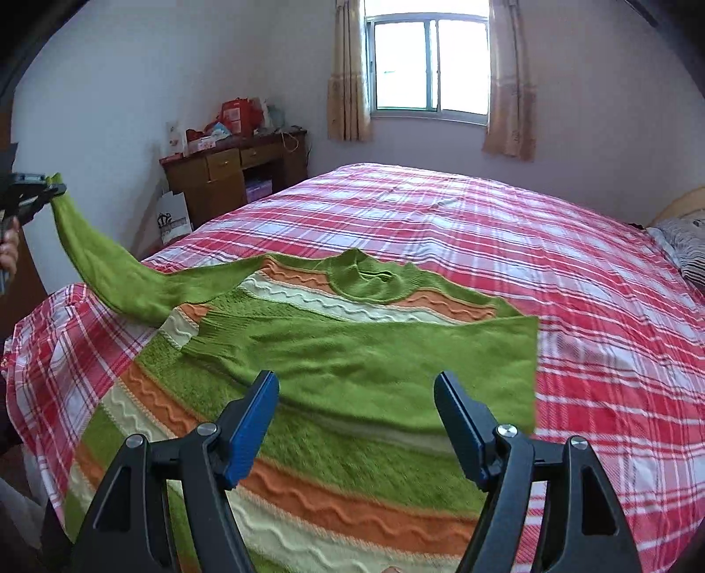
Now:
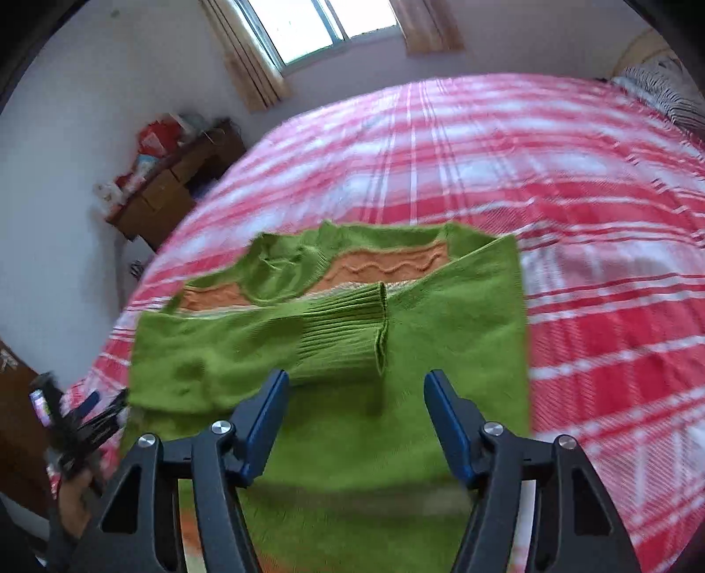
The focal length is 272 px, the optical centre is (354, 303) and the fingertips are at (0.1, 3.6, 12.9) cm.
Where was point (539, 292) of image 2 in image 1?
[542, 355]
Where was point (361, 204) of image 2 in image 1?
[437, 261]
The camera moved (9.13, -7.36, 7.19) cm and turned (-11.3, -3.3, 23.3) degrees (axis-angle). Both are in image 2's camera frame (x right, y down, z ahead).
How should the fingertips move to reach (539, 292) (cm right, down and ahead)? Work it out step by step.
Same point in image 1: (542, 355)
Lens distortion: too large to triangulate
Depth by eye ≈ 16.8 cm
Right of the camera ≈ 13.7 cm
Down from the camera ≈ -0.8 cm
From the fingertips = (right, down, depth) − fingertips = (13.7, -0.8, 16.8) − (0.1, 3.6, 12.9) = (13.6, -4.4, 3.9) cm
If I closed now, would that point be between the fingertips? no
